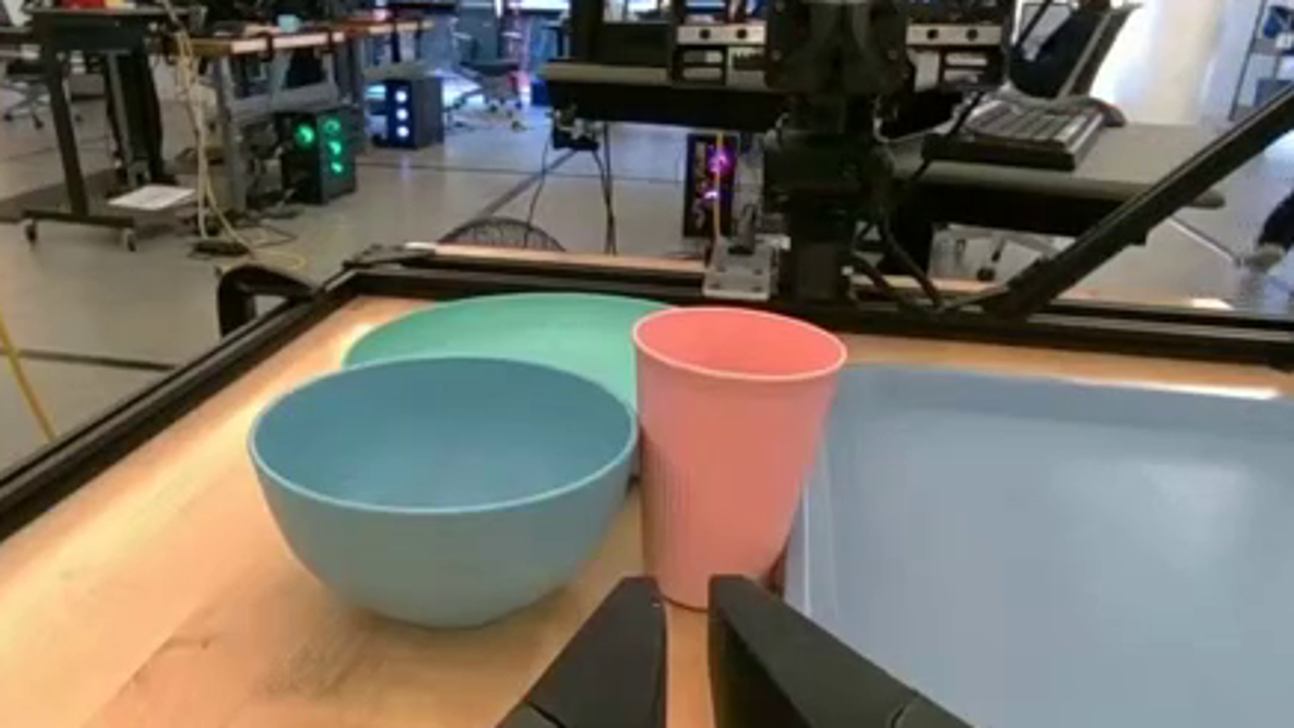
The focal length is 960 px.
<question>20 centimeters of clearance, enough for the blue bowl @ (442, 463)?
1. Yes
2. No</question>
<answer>1</answer>
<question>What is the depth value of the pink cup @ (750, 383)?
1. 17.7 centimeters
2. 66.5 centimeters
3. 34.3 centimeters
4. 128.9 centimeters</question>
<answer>3</answer>
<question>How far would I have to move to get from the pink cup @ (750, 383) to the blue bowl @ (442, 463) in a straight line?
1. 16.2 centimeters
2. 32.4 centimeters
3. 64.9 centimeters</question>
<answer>1</answer>
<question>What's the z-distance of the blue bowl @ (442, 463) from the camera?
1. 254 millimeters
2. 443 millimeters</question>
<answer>2</answer>
